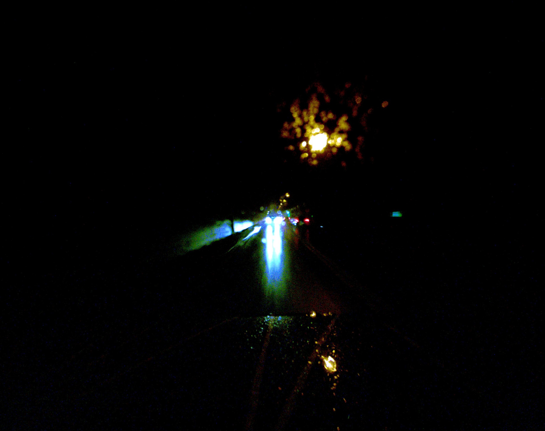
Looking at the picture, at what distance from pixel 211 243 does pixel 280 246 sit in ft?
11.9

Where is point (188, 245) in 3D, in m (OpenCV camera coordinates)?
(-3.33, 1.10, 7.52)

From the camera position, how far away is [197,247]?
328 inches

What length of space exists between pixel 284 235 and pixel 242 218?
6.37 meters

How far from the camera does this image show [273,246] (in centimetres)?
1014

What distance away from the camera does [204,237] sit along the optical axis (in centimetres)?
933

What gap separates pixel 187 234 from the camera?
7557 mm

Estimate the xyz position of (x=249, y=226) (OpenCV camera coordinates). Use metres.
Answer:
(-3.10, 1.16, 24.70)

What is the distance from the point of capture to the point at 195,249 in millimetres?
7907

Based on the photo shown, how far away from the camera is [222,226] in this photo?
513 inches

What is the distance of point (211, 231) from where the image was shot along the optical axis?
10.4 meters

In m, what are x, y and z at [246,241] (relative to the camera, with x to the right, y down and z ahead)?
(-1.83, 1.60, 13.07)

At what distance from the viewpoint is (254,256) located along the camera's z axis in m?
7.93

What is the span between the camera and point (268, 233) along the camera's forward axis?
61.0ft
